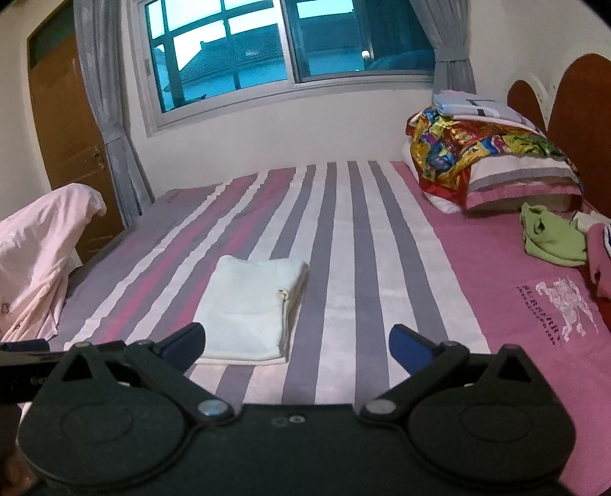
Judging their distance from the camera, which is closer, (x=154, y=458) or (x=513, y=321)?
(x=154, y=458)

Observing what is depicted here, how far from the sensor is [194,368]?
0.41m

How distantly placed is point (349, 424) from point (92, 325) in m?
0.74

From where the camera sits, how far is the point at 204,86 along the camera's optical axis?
1.31 metres

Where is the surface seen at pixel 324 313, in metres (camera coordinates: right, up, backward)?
(0.045, -0.097, -0.492)

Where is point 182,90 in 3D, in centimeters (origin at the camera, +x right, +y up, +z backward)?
(-67.0, 96.6, -132.3)

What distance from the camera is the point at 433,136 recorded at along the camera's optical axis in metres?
0.82

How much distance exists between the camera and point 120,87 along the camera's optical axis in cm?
119.2

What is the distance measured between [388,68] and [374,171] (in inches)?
24.26

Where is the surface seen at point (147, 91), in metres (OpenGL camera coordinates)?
(-0.890, 0.978, -1.271)

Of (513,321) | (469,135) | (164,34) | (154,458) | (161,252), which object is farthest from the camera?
(164,34)

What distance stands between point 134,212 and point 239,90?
0.91m

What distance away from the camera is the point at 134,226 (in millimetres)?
1100

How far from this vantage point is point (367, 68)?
3.914ft

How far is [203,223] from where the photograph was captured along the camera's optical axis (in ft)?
3.19

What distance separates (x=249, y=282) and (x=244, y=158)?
3.448 ft

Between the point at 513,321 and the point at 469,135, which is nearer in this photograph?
the point at 513,321

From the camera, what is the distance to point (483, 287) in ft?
1.52

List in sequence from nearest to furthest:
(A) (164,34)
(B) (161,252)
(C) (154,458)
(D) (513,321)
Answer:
1. (C) (154,458)
2. (D) (513,321)
3. (B) (161,252)
4. (A) (164,34)

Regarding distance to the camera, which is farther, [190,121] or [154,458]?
[190,121]

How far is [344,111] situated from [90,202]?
1.18 m

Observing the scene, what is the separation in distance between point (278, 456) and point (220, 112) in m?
1.57

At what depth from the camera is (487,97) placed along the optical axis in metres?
1.02
